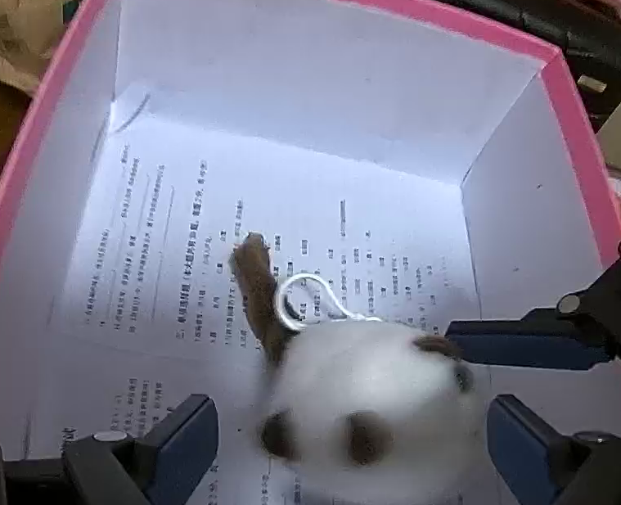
Need depth of point <393, 63> from the camera. [centimeters]
27.3
How far into the scene is point <264, 457>, counting from the camera (centimeters)?
23.4
Camera-to-point <125, 331> range (centimeters)?
24.6
For this image, determine the depth of point <144, 403>. [centimeters]
23.2
Could you estimate how far point <516, 199> is from the camera (centimeters)?
27.6
How much distance separates the camera from point <605, 142> (centimeters)?
120.0
